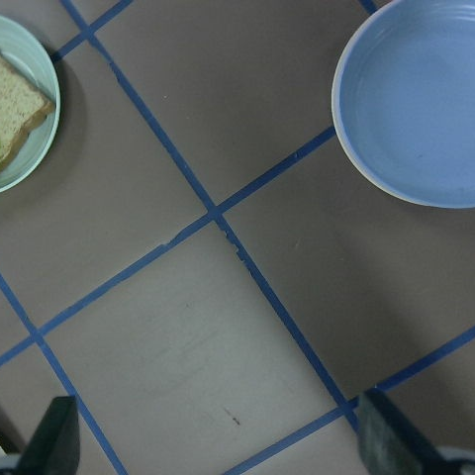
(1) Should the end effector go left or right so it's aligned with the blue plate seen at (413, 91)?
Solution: right
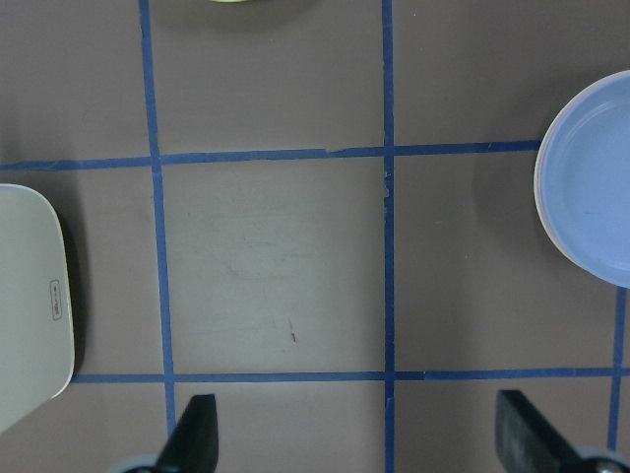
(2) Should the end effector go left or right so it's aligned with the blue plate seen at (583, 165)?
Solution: right
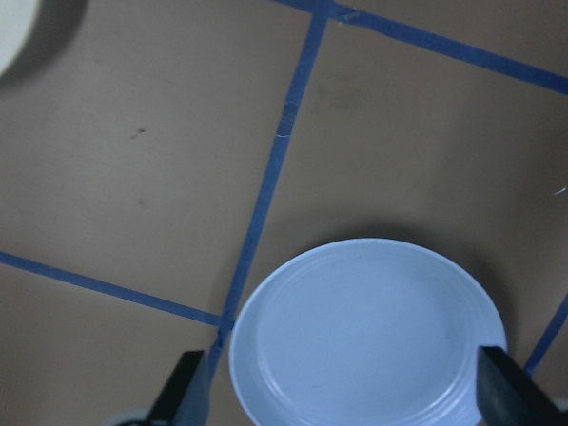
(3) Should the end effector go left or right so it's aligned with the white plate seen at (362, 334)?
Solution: right
